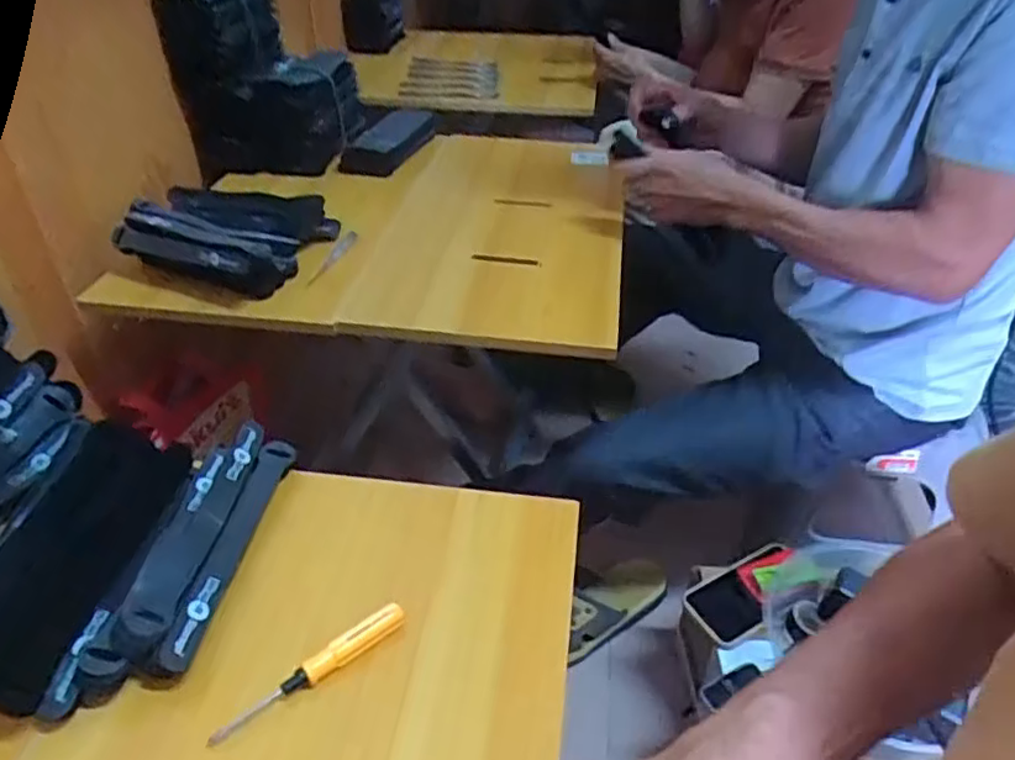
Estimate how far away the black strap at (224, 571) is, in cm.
49.9
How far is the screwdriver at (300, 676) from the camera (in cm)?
42.9
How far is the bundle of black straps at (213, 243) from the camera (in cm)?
82.6
